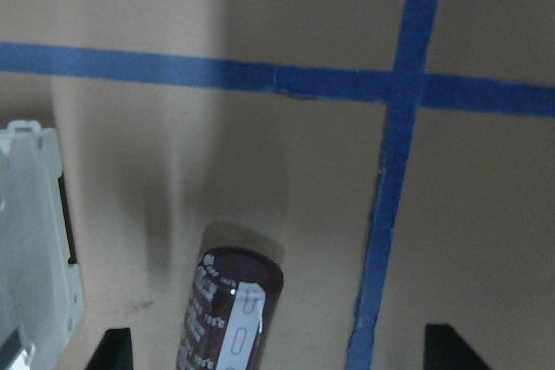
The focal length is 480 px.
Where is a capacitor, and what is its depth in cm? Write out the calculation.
Pixel: (225, 329)
Opposite edges: (183, 321), (264, 341)
Span in pixels = sqrt((264 - 183)**2 + (341 - 321)**2) = 83 px
True span ~ 2.9 cm
Distance = focal length * true span / span in pixels = 480 * 2.9 / 83 = 16.8 cm
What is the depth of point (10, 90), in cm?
16.4
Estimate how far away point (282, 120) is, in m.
0.16
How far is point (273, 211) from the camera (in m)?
0.17
